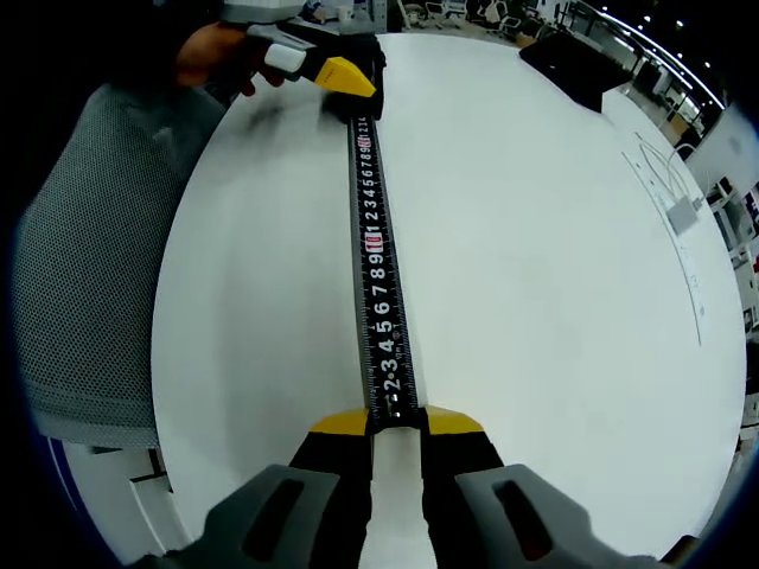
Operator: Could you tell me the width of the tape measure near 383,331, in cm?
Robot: 2.3
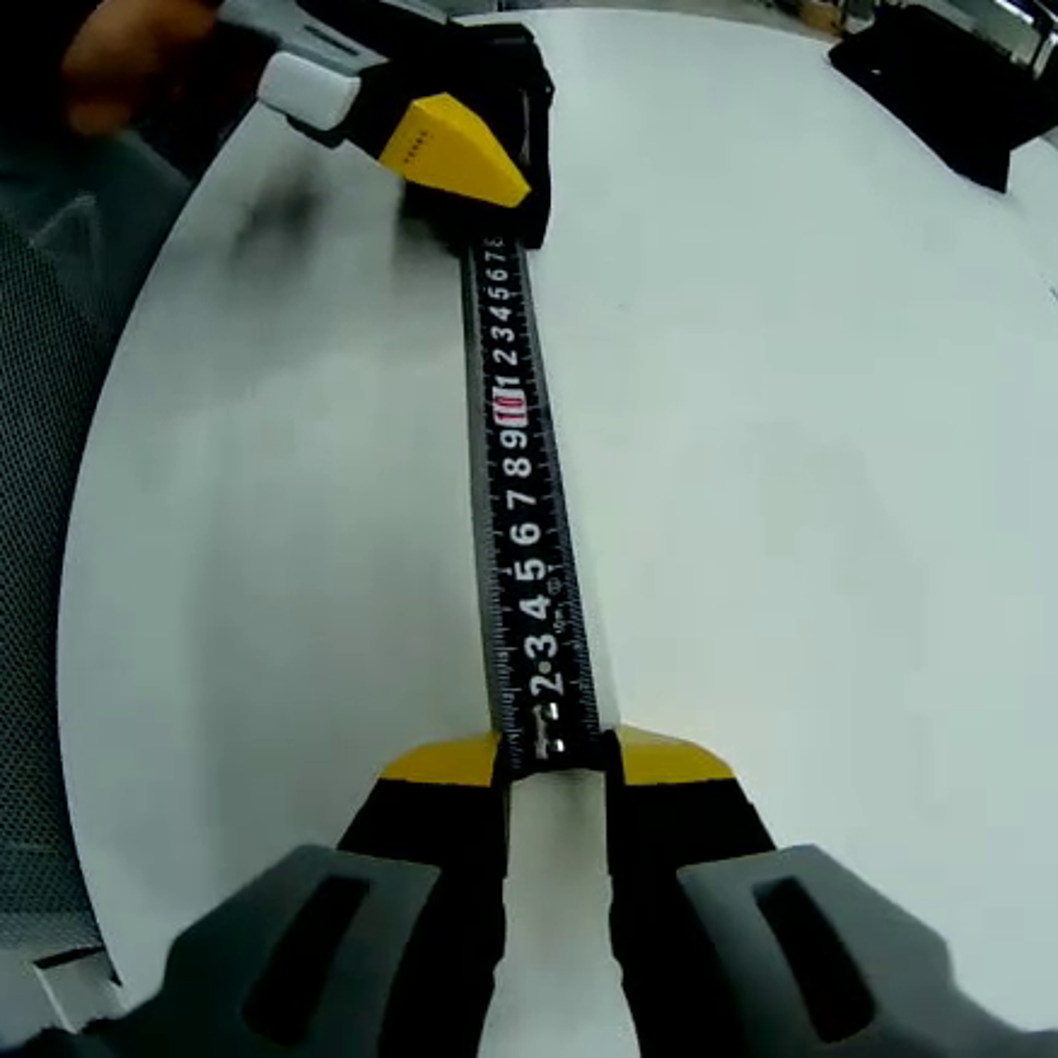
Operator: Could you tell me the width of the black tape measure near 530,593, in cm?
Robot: 2.4
